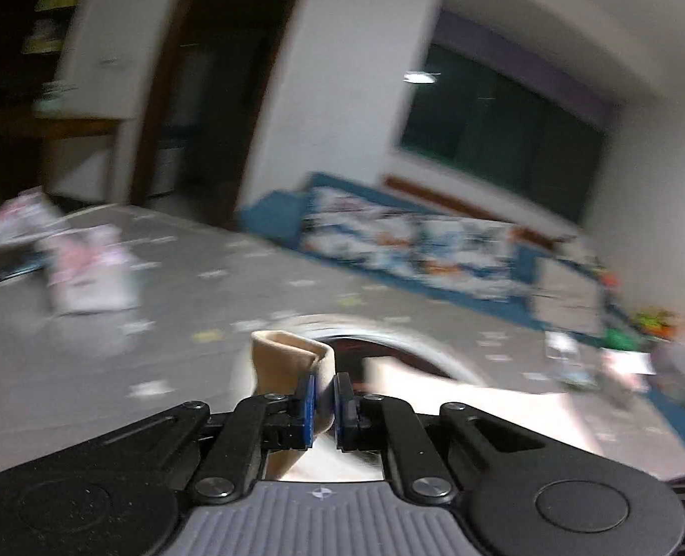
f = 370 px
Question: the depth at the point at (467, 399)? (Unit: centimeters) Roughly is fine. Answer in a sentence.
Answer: Relative to the camera, the point at (467, 399) sits at a depth of 41cm.

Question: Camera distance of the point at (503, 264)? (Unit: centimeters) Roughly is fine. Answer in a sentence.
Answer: The point at (503, 264) has a depth from the camera of 212cm.

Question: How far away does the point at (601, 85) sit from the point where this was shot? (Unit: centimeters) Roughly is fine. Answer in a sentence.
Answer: The estimated depth of the point at (601, 85) from the camera is 245cm.

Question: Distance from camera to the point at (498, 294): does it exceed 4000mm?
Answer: no

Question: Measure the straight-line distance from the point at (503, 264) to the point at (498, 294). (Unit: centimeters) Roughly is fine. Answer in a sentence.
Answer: The segment joining the point at (503, 264) and the point at (498, 294) has a length of 19cm.

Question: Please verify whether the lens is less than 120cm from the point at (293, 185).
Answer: no

